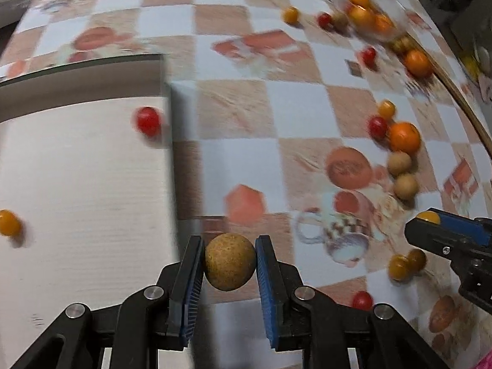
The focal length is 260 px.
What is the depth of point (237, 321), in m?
0.169
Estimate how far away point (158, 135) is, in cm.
20.4
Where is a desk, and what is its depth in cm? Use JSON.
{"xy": [270, 107], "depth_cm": 23.0}
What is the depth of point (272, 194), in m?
0.204
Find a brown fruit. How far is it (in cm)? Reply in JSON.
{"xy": [229, 261], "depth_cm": 10.5}
